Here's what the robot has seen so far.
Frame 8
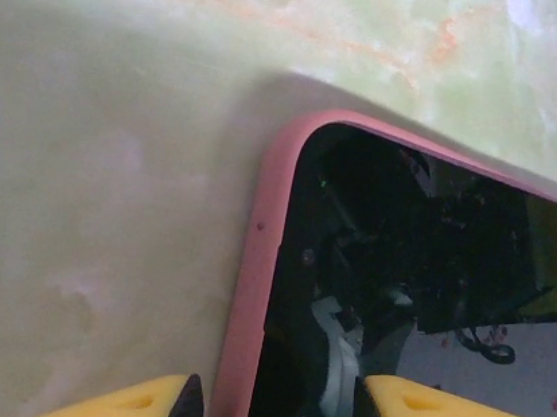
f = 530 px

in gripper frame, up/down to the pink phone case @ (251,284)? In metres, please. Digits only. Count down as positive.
-0.011
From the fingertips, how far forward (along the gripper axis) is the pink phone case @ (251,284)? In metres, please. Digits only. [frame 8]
0.011
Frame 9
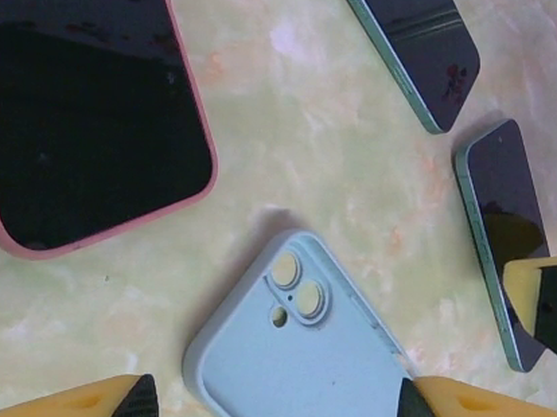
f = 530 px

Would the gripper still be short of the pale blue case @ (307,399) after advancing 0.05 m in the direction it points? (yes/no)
yes
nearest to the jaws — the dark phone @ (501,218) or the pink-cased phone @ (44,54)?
pink-cased phone
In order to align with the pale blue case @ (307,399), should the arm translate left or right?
right
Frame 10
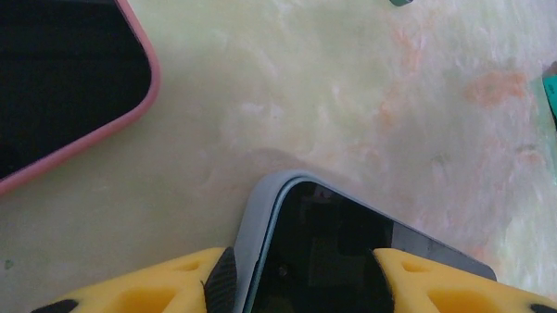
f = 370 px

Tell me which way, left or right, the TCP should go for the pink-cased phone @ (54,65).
left
